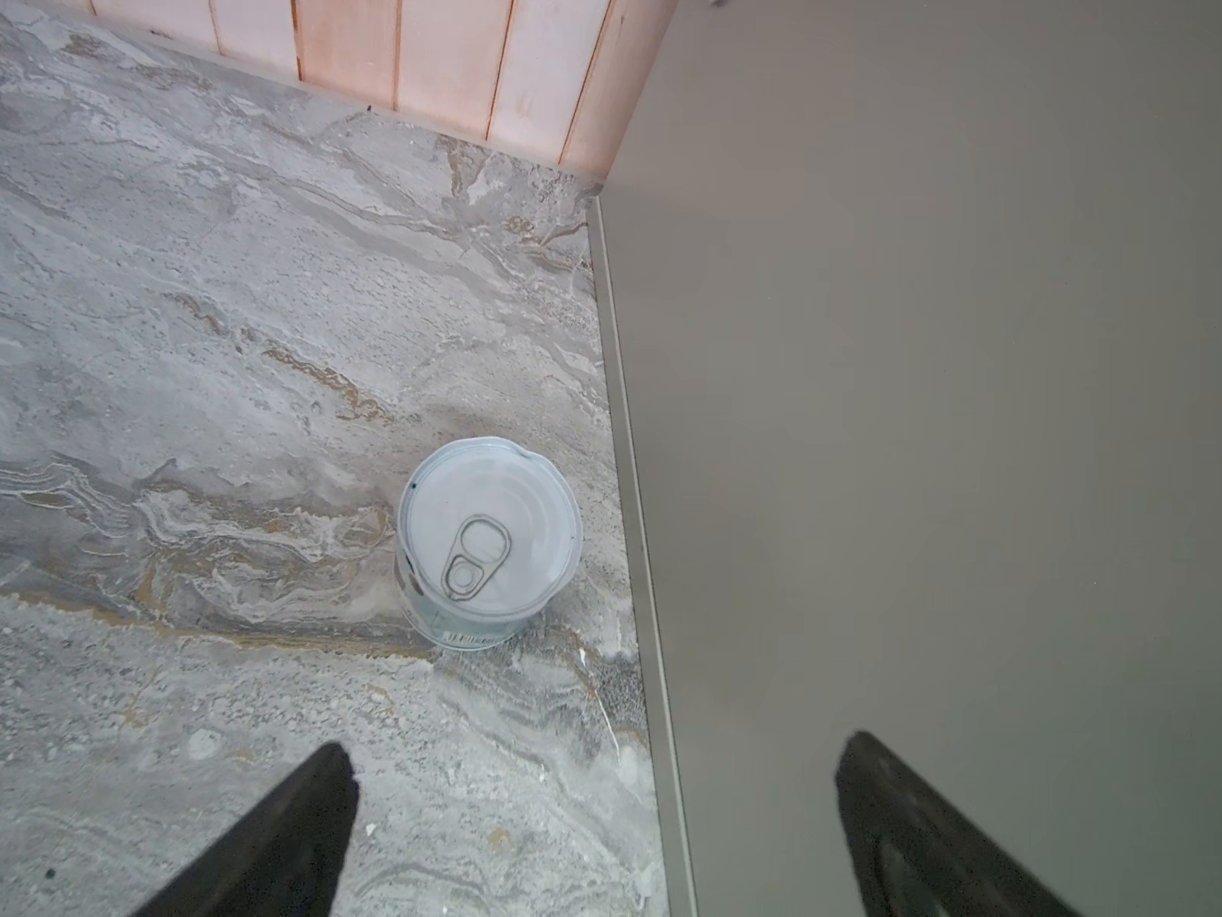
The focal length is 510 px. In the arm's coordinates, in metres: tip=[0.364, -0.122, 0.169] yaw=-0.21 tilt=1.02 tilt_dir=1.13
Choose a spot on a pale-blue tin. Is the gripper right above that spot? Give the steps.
Pale-blue tin: at (489, 539)
Where the gripper would land: (463, 779)
Gap right in the image ≈ -0.007 m (as if seen from straight overhead; perspective puts the point's pixel right of the landing spot)
Gap up in the image ≈ 0.078 m
Image right, in the arm's axes = (cos(yaw), sin(yaw)) = (cos(-0.21), sin(-0.21)) = (0.978, -0.208)
Image up, in the arm's axes = (-sin(yaw), cos(yaw)) = (0.208, 0.978)
Move = gap right * image right + gap up * image up = -0.007 * (0.978, -0.208) + 0.078 * (0.208, 0.978) = (0.009, 0.078) m
Goal = tip + move = (0.364, -0.122) + (0.009, 0.078) = (0.373, -0.044) m
Length of the move = sqrt(0.009^2 + 0.078^2) = 0.079 m
Lined up (within 0.02 m)? 0.079 >= 0.02, so no
